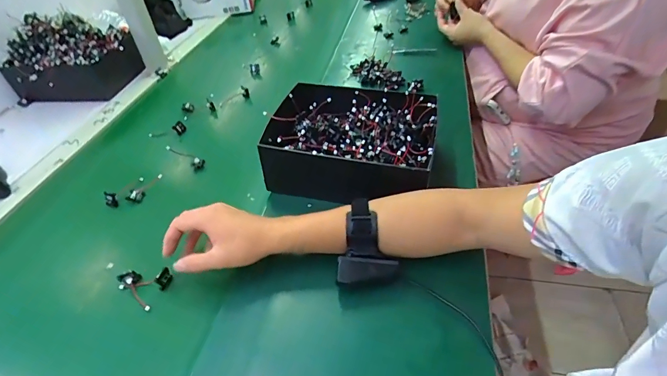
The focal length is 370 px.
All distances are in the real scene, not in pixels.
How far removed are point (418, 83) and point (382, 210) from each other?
1.253 ft

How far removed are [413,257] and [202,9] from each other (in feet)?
3.796

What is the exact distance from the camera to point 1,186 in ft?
2.035

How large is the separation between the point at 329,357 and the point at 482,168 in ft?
2.192

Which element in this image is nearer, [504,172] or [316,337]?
[316,337]

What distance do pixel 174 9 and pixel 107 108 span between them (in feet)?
2.021

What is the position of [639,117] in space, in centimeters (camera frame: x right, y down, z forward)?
(67.5, -15.6, 82.5)

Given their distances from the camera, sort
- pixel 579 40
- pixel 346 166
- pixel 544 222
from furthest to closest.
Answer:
1. pixel 579 40
2. pixel 346 166
3. pixel 544 222

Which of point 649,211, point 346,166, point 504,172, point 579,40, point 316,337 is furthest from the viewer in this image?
point 504,172

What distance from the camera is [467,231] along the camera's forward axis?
41.6 centimetres

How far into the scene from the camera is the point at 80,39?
82.1cm

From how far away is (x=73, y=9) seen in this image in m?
1.063

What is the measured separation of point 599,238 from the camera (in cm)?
27.3

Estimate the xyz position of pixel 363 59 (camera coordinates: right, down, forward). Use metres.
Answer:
(0.068, -0.288, 0.839)

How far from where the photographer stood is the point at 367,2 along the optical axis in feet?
4.155

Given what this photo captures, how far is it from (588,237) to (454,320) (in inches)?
7.04

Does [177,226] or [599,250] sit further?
[177,226]

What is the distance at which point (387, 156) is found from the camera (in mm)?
519

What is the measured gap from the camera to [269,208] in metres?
0.583

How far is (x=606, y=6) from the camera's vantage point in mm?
634

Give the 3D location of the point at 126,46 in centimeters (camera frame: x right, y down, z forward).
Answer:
(-49.0, -33.5, 88.4)

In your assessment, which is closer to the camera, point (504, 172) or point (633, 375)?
point (633, 375)

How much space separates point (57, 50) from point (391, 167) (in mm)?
792
